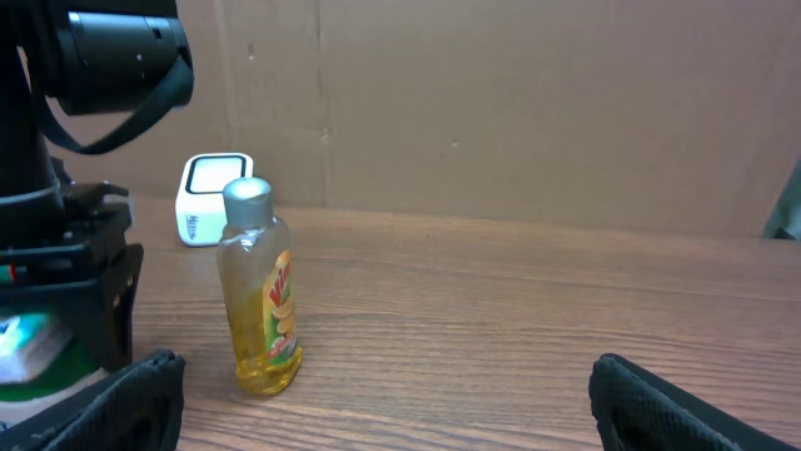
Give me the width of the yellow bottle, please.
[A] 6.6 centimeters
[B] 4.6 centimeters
[B] 4.6 centimeters
